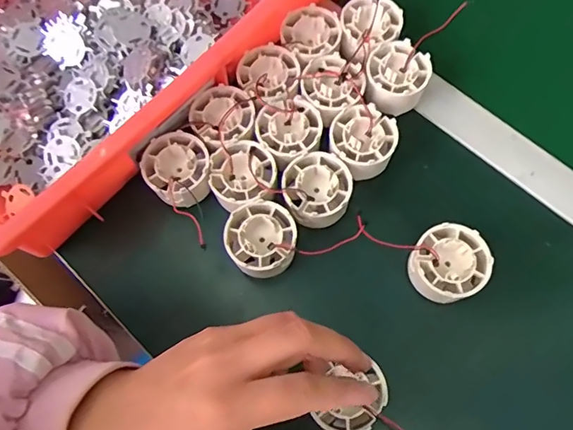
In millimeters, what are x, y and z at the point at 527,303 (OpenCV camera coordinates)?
(190, 69, 368)

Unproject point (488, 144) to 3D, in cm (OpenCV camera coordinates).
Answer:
(17.4, -6.1, 40.2)

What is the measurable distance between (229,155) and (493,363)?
0.263 m

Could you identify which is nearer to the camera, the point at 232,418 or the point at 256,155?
the point at 232,418

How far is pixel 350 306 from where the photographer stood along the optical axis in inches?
14.69

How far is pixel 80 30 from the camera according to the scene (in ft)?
1.349

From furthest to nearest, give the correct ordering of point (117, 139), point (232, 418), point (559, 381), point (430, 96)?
point (430, 96), point (559, 381), point (117, 139), point (232, 418)

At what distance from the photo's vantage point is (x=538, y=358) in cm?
36.1

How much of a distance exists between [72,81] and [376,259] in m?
0.302

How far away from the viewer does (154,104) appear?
13.01 inches

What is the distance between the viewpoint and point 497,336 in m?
0.367

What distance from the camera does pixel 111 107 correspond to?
401 mm

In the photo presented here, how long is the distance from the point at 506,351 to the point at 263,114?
0.875ft

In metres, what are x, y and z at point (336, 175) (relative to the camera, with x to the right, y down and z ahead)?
(0.038, -0.030, 0.357)

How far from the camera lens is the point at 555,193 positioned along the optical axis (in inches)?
14.95

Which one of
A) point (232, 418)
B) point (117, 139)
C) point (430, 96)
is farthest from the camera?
point (430, 96)

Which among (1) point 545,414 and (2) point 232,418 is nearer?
(2) point 232,418

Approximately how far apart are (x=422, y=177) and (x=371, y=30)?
0.131 metres

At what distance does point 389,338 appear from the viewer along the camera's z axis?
36.9 centimetres

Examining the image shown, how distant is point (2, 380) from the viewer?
253 millimetres

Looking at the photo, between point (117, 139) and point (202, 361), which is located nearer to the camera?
point (202, 361)

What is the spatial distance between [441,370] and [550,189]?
0.564ft

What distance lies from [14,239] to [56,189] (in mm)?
43
